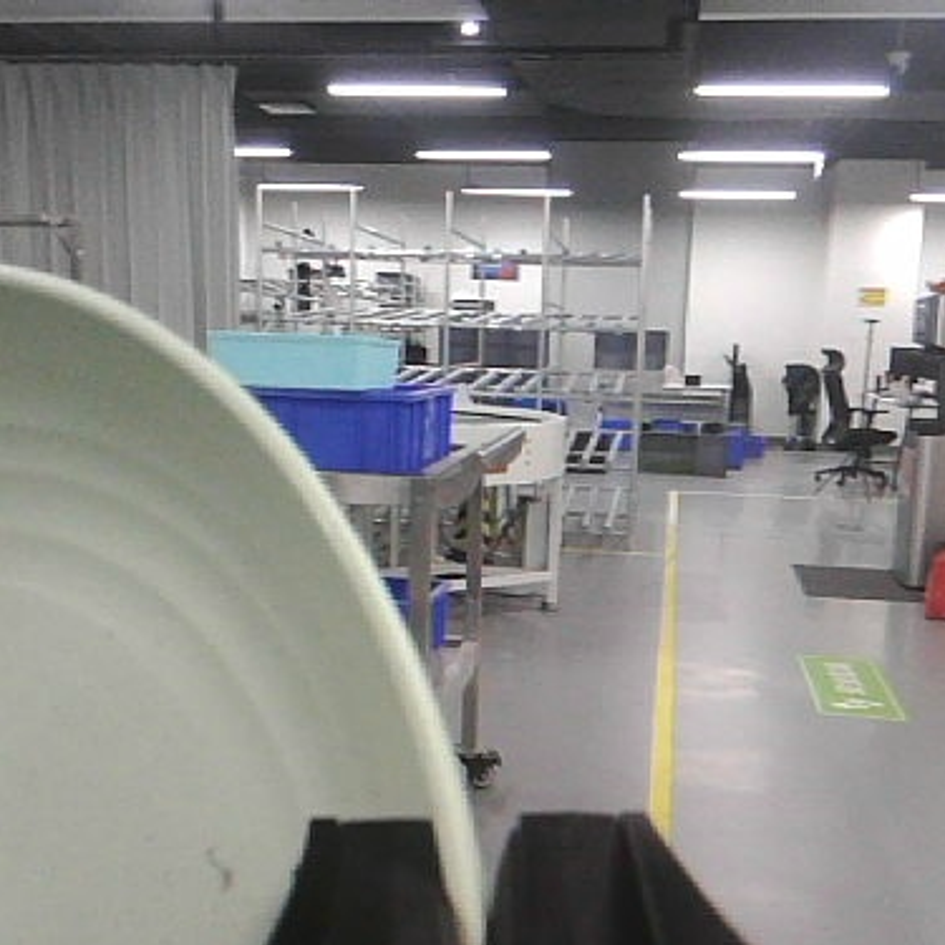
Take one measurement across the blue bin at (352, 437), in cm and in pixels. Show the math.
Actual size ≈ 13.3 cm
Endpoints: (352, 391), (352, 469)
Size in the image = 469 - 391 = 78 px
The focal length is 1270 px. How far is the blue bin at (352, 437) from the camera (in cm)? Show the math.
Depth = focal length · actual size / size in the image = 1270 · 13.3 / 78 = 216.6 cm
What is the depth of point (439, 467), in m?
2.18
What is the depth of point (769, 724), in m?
3.28
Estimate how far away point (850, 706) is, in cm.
342.4
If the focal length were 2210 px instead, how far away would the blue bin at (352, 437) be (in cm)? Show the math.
Depth = focal length · actual size / size in the image = 2210 · 13.3 / 78 = 376.8 cm
